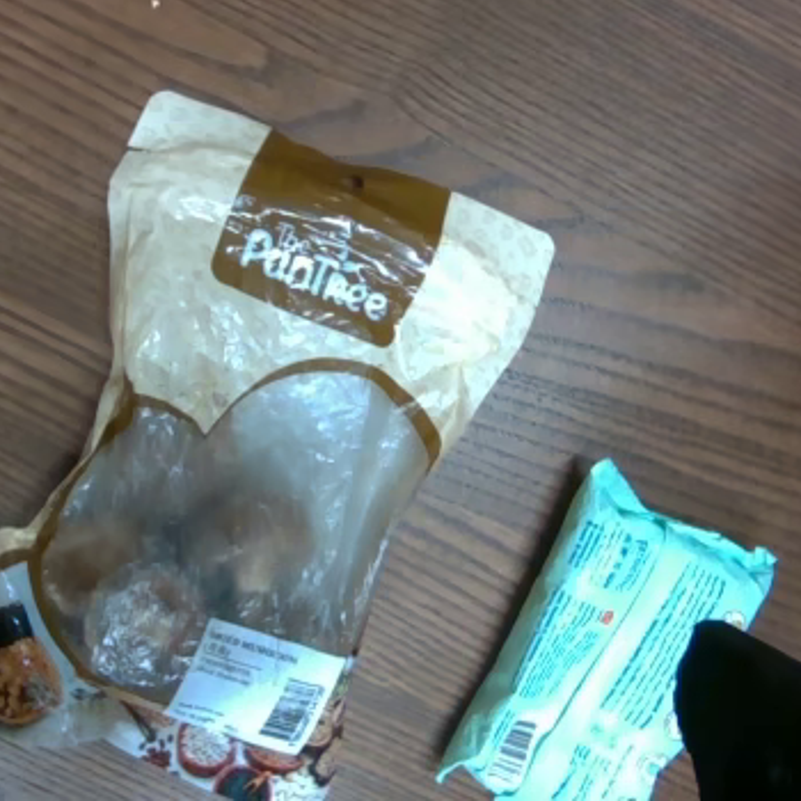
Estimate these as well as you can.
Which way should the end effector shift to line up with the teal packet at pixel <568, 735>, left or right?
Right.
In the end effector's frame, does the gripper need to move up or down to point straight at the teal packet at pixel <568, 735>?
Down.
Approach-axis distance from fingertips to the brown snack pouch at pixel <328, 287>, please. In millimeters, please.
172 mm.
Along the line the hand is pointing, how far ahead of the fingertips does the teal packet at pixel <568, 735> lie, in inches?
4.4 in.
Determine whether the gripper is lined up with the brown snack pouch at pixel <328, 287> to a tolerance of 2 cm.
Yes.
